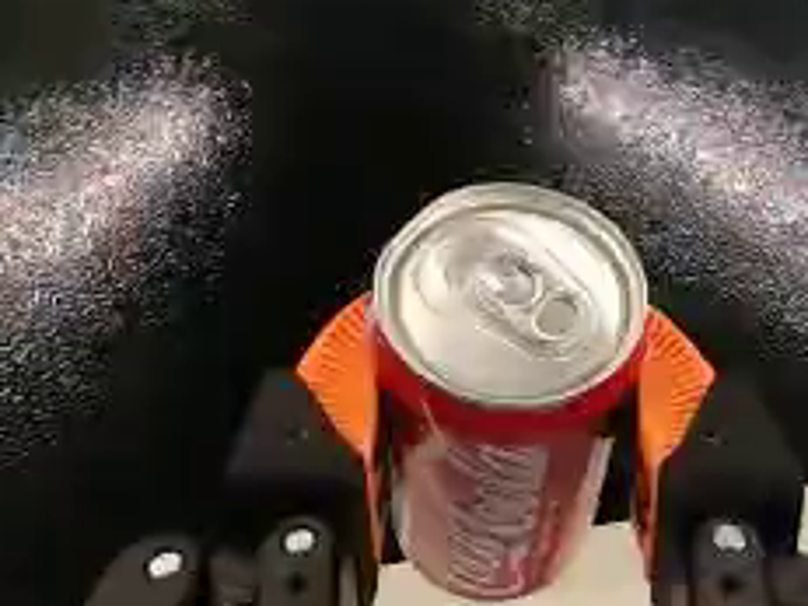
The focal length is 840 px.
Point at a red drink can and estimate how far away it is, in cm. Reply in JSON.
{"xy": [512, 288], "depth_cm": 17.3}
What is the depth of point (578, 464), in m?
0.180
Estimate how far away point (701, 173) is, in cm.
41.4
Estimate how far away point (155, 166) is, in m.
0.379
